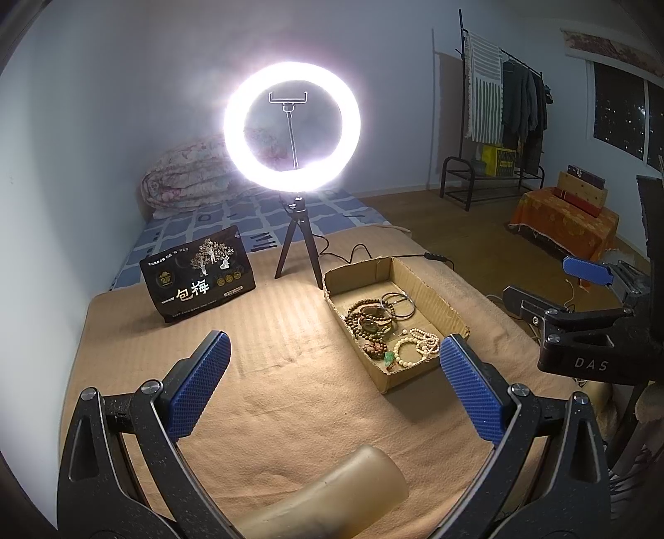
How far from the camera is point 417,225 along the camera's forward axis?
162.7 centimetres

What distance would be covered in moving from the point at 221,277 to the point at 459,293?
52.7 cm

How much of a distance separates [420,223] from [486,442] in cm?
154.0

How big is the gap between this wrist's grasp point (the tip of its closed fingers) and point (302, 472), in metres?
0.267

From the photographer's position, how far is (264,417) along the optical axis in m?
0.315

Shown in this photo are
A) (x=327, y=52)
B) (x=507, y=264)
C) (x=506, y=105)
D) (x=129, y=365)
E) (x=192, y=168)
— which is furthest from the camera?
(x=506, y=105)

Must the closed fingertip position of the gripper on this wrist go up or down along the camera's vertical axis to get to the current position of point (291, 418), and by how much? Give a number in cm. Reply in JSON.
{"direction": "down", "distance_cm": 19.2}

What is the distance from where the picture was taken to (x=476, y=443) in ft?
0.824

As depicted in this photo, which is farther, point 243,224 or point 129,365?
point 243,224

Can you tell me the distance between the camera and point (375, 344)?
417 millimetres

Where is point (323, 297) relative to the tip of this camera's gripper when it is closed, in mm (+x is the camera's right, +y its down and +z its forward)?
(-18, 43, 415)

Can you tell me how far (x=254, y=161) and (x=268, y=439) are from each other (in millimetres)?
471

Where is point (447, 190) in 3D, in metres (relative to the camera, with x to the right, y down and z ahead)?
(1.081, -0.670, 2.182)

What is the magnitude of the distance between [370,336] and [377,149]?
181.9 centimetres

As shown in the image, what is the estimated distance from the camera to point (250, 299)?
54.5 centimetres

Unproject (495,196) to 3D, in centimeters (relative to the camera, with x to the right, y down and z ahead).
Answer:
(161.6, -64.6, 210.6)

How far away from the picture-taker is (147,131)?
1.074 m

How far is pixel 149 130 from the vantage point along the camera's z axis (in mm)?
1108

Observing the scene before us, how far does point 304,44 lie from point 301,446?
1976 mm

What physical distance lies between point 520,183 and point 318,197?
110.73 inches

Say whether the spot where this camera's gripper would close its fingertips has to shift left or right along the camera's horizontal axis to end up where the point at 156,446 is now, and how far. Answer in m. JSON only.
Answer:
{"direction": "left", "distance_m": 0.047}

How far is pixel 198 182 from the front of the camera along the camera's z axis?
3.481ft

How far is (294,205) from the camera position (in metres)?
0.528

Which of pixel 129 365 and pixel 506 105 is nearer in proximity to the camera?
pixel 129 365

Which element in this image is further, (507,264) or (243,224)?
(507,264)

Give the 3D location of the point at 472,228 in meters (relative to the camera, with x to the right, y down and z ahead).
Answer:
(0.958, -0.228, 1.560)

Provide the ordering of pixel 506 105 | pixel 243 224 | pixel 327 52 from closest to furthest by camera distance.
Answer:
pixel 243 224
pixel 327 52
pixel 506 105
